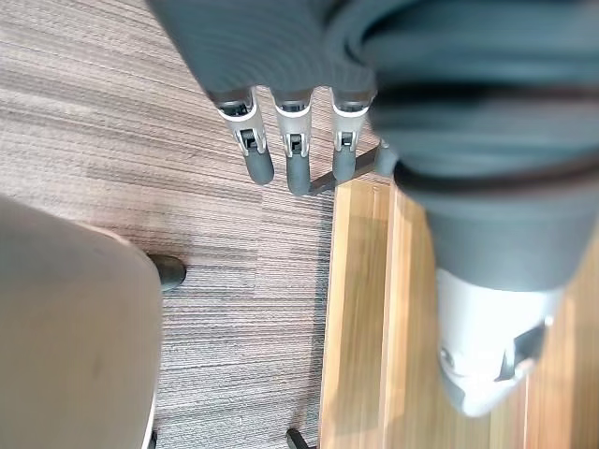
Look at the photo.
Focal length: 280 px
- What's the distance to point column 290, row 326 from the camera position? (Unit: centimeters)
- Depth: 59.9 cm.
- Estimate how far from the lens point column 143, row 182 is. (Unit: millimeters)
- The camera is 494 mm from point column 143, row 182.
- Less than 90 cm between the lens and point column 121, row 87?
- yes
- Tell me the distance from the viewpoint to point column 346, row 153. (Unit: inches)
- About 6.1 in.
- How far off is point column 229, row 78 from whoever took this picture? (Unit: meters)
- About 0.079 m from the camera.
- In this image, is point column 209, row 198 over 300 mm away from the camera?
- yes
